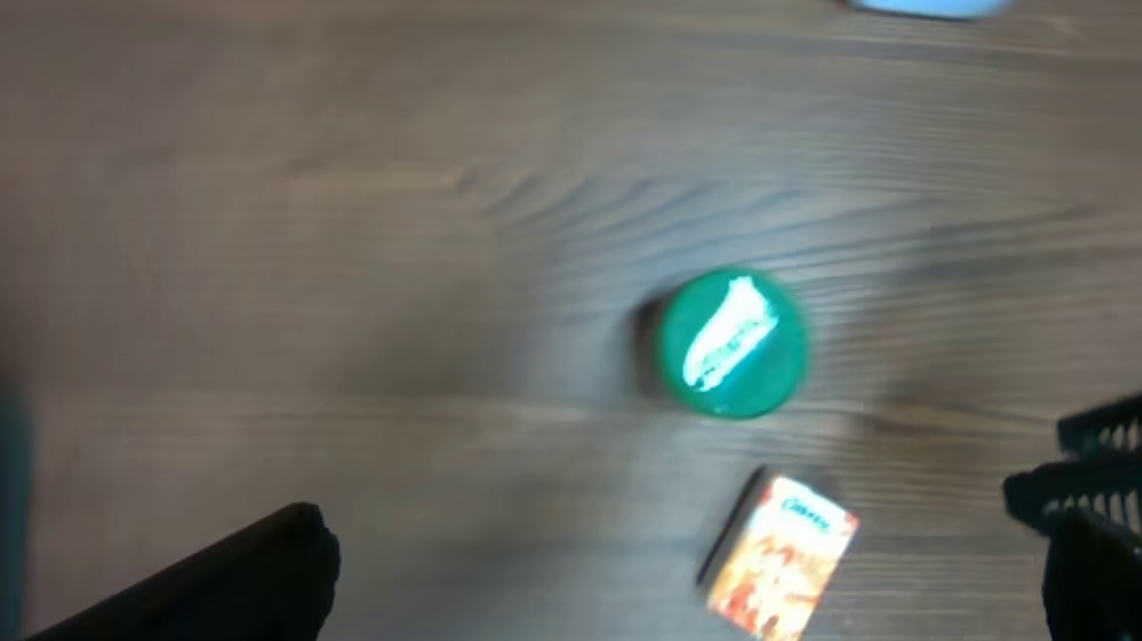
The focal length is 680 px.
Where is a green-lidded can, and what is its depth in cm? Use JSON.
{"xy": [730, 334], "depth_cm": 28.6}
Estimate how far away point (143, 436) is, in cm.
33.2
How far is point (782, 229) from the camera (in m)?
0.383
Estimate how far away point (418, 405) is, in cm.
35.0
